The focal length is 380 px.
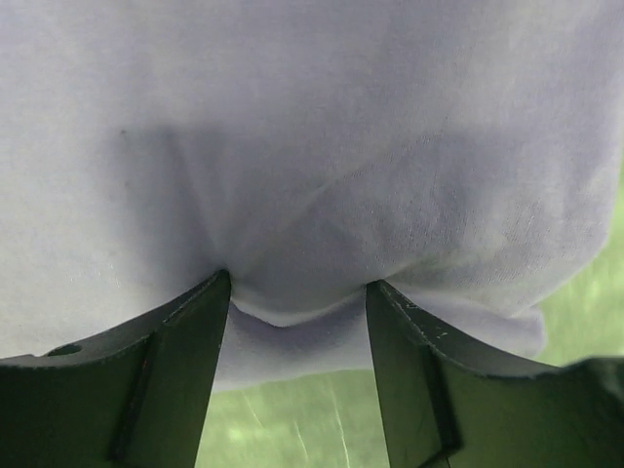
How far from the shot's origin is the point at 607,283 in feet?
0.532

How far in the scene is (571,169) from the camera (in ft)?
0.433

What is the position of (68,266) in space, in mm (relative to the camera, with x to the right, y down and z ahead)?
(-93, 12, 146)

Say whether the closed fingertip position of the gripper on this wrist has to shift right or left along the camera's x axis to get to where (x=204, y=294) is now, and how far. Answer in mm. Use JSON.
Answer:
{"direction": "left", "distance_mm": 27}

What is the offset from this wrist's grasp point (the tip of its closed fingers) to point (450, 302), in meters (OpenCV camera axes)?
(0.065, 0.010, 0.011)

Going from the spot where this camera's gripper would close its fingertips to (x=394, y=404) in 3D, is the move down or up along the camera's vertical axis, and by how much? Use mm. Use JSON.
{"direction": "down", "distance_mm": 25}

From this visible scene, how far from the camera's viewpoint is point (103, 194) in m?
0.134

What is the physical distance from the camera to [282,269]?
0.147 m

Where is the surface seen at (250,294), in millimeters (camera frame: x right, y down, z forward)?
(-24, 24, 155)

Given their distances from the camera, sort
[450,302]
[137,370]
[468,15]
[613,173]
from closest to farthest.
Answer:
[137,370] < [468,15] < [613,173] < [450,302]

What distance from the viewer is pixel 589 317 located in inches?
6.73

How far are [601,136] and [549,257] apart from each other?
4.7 centimetres

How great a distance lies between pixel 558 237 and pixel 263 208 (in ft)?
0.363

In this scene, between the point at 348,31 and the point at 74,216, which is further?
the point at 74,216

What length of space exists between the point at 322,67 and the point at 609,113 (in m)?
0.094

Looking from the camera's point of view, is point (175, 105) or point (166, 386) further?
point (175, 105)

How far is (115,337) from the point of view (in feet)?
0.268

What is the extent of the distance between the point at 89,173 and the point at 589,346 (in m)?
0.227

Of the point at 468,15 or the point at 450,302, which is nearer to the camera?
the point at 468,15

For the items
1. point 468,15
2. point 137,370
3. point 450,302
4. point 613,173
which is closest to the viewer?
point 137,370

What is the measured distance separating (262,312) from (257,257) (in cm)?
2.8

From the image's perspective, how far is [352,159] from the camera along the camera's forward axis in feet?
0.430

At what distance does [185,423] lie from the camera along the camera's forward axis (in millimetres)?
102

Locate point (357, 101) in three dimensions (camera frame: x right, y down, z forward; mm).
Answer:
(15, -44, 123)

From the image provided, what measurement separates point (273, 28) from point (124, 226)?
0.086 metres

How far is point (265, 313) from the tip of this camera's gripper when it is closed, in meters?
0.022

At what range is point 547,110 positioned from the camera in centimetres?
12.4
